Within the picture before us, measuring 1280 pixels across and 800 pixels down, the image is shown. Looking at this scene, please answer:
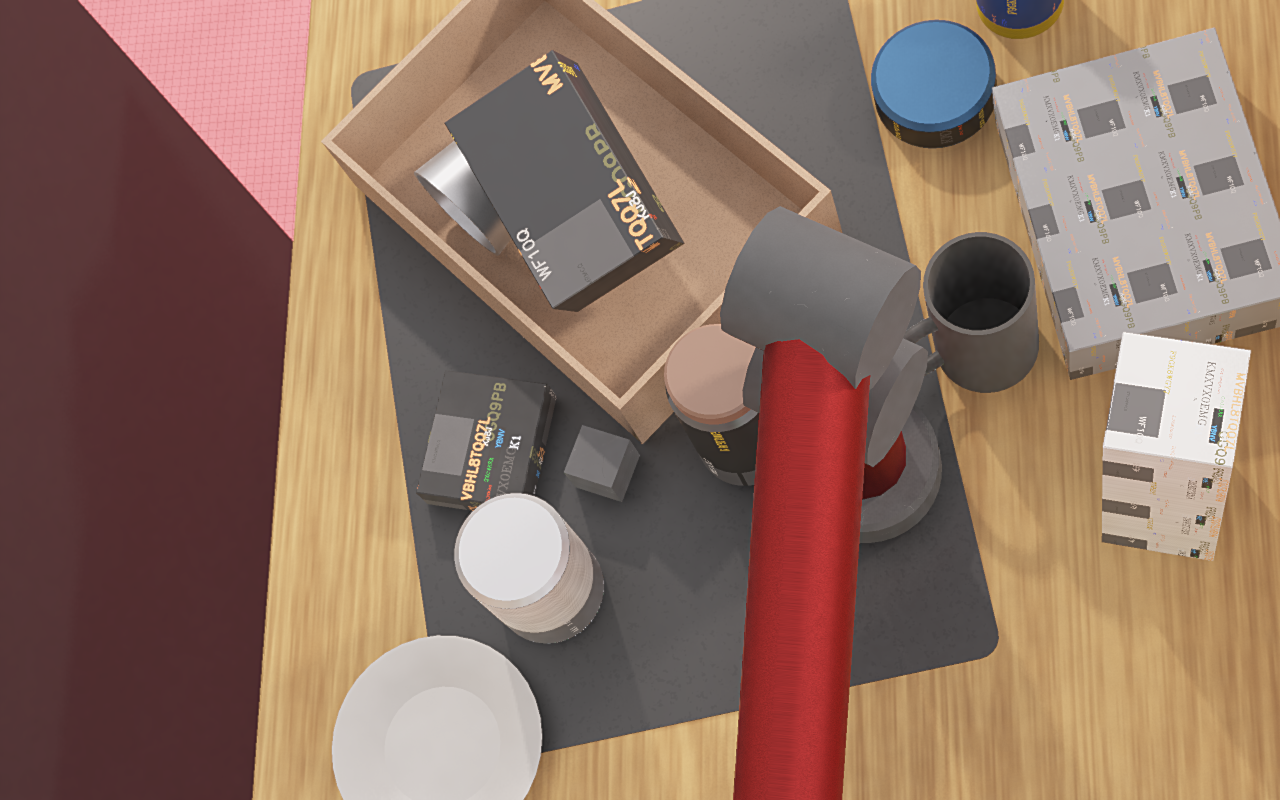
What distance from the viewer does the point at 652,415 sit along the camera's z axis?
1.442 meters

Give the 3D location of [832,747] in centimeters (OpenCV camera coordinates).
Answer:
(10.0, 18.1, 112.3)

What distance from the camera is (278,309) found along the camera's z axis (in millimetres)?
2118

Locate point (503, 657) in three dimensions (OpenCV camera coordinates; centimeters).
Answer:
(-9.0, 16.9, 141.5)

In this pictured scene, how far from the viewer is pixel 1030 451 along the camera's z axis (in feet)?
4.625

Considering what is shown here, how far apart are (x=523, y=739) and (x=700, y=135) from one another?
44.3 centimetres

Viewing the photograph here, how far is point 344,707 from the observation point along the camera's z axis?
4.676 feet

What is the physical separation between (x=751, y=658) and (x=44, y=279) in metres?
0.747

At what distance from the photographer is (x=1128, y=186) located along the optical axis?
1395 mm

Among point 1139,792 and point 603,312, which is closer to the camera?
point 1139,792

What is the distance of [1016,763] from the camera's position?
1.348 metres

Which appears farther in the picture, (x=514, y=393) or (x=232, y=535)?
(x=232, y=535)

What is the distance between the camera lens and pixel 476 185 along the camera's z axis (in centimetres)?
146.1

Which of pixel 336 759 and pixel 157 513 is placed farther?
pixel 157 513

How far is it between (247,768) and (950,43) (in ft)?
3.152

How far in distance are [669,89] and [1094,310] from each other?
0.341m

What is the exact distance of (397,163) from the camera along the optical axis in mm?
1566
